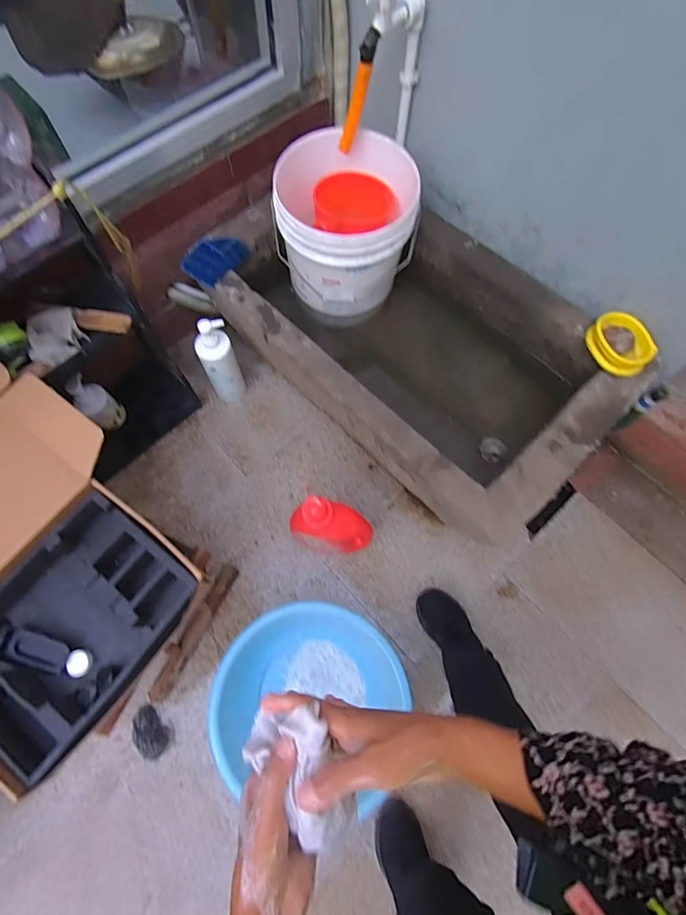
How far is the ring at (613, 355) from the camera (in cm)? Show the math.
Endpoints: (597, 317), (640, 372)
Real span ≈ 14.0 cm
Span in the image = sqrt((640 - 597)^2 + (372 - 317)^2) = 70 px
Focal length ≈ 430 px
Depth = focal length * real span / span in the image = 430 * 14.0 / 70 = 86.0 cm
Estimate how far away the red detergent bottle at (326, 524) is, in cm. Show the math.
Endpoints: (294, 510), (372, 538)
Real span ≈ 18.0 cm
Span in the image = sqrt((372 - 294)^2 + (538 - 510)^2) = 83 px
Depth = focal length * real span / span in the image = 430 * 18.0 / 83 = 93.3 cm
